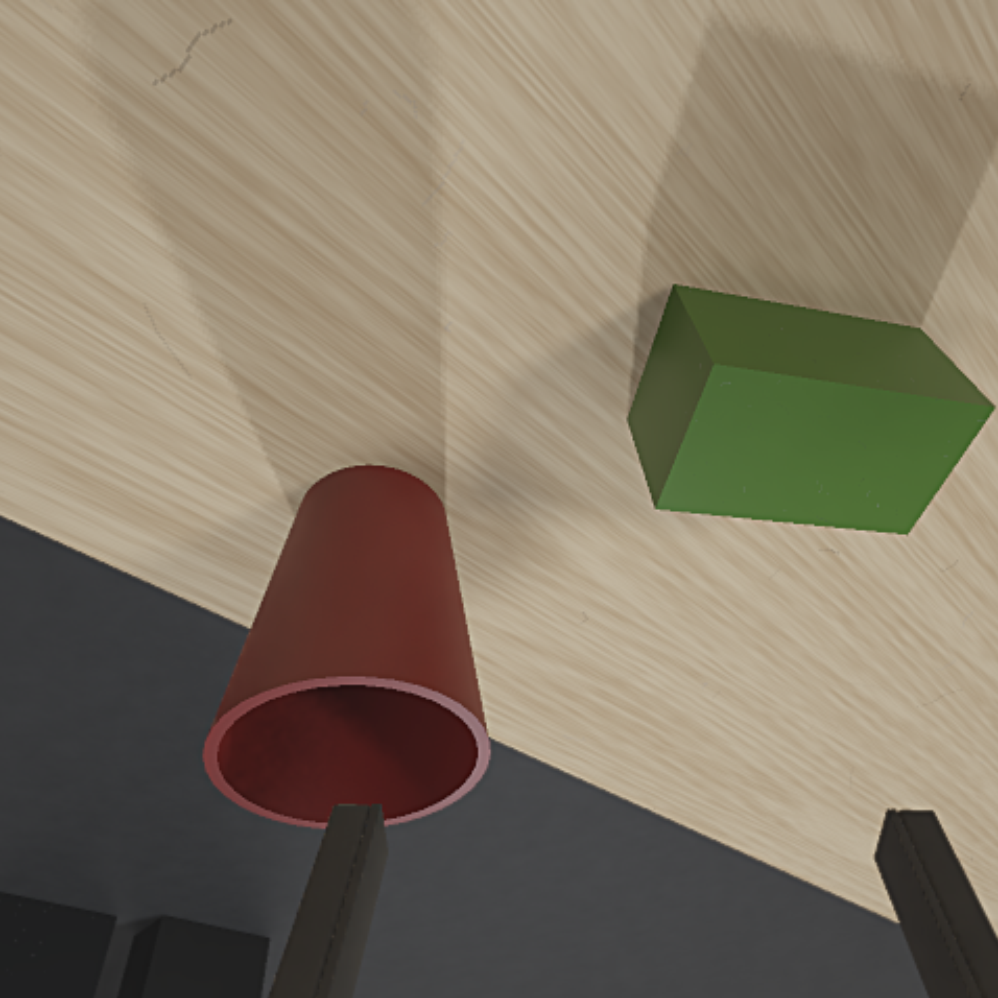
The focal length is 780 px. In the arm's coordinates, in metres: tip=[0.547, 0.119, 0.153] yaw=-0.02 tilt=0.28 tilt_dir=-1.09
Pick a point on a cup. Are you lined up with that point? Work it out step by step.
Cup: at (355, 625)
Going straight down, the gripper lands at: (542, 366)
Error right in the picture ≈ -0.052 m
Error up in the picture ≈ -0.023 m
Picture right, in the arm's axes = (cos(yaw), sin(yaw)) = (cos(-0.02), sin(-0.02)) = (1.000, -0.020)
Picture up, in the arm's axes = (-sin(yaw), cos(yaw)) = (0.020, 1.000)
Move = error right * picture right + error up * picture up = -0.052 * (1.000, -0.020) + (-0.023) * (0.020, 1.000) = (-0.052, -0.022) m
Target = tip + move = (0.547, 0.119) + (-0.052, -0.022) = (0.495, 0.097) m
Length of the move = sqrt((-0.052)^2 + (-0.022)^2) = 0.056 m
Lined up (within 0.02 m)? 0.056 >= 0.02, so no
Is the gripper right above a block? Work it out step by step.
Block: at (798, 414)
Going straight down, the gripper lands at: (542, 366)
Error right in the picture ≈ 0.060 m
Error up in the picture ≈ 0.007 m, ignoring height (the point only appears below the landing spot because of the viewpoint)
Picture right, in the arm's axes = (cos(yaw), sin(yaw)) = (cos(-0.02), sin(-0.02)) = (1.000, -0.020)
Picture up, in the arm's axes = (-sin(yaw), cos(yaw)) = (0.020, 1.000)
Move = error right * picture right + error up * picture up = 0.060 * (1.000, -0.020) + 0.007 * (0.020, 1.000) = (0.060, 0.006) m
Target = tip + move = (0.547, 0.119) + (0.060, 0.006) = (0.607, 0.125) m
Length of the move = sqrt(0.060^2 + 0.006^2) = 0.060 m
Lined up (within 0.02 m)? 0.060 >= 0.02, so no
